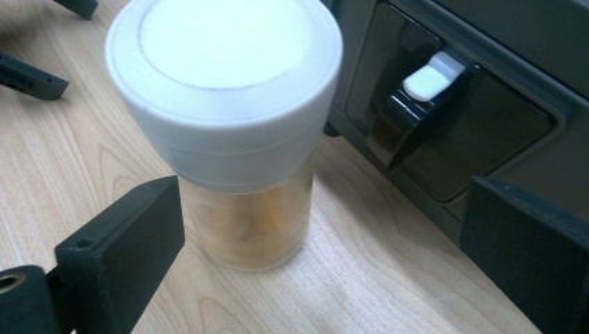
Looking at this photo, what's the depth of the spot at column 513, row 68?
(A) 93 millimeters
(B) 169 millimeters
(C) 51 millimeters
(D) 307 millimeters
A

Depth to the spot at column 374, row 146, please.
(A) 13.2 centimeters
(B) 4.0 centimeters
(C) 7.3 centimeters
A

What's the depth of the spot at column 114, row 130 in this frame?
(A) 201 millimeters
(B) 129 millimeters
A

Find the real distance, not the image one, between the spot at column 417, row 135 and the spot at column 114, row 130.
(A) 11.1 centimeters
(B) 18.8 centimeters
B

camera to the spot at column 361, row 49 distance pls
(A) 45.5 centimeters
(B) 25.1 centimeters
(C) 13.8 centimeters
C

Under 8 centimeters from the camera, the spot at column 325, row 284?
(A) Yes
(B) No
B

